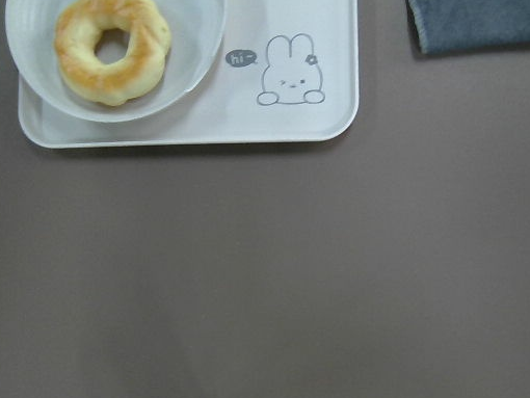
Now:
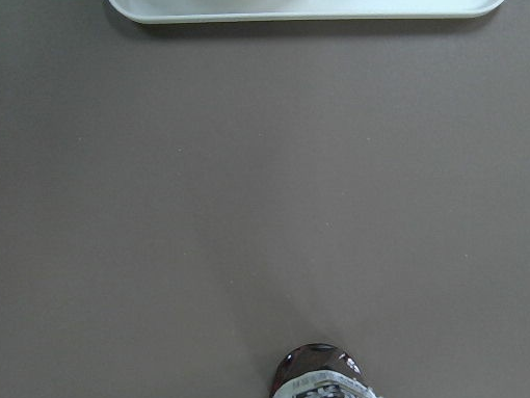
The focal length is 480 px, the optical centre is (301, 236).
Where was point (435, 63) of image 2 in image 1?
[292, 179]
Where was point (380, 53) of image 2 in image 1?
[246, 171]
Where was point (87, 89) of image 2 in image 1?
[12, 205]
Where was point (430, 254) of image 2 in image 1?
[286, 341]
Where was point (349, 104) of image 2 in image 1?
[220, 215]
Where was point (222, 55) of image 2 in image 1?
[118, 174]
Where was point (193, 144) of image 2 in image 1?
[95, 250]
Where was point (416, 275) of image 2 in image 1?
[273, 359]
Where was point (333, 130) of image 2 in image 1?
[207, 237]
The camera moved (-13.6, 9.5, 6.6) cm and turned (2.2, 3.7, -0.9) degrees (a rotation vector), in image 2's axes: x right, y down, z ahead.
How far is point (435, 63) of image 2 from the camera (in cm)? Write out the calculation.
In image 1: (292, 179)
Lens distortion: small
With the camera's turn undone = (292, 179) rotated by (-2.2, -3.7, 0.9) degrees = (262, 197)
Parallax in x = 262 - 435 = -173 px
Pixels from centre = 262 - 301 = -39 px
Depth = (focal length * move right - pixels from centre * move ahead) / parallax = (480 * (-13.6) - (-39) * 6.6) / (-173) = (-6528 - (-257.4)) / (-173) = -6270.6 / (-173) = 36.2 cm
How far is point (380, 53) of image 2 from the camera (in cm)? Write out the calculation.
In image 1: (246, 171)
Lens distortion: small
With the camera's turn undone = (246, 171) rotated by (-2.2, -3.7, 0.9) degrees = (216, 188)
Parallax in x = 216 - 380 = -164 px
Pixels from centre = 216 - 301 = -85 px
Depth = (focal length * move right - pixels from centre * move ahead) / parallax = (480 * (-13.6) - (-85) * 6.6) / (-164) = (-6528 - (-561)) / (-164) = -5967 / (-164) = 36.4 cm
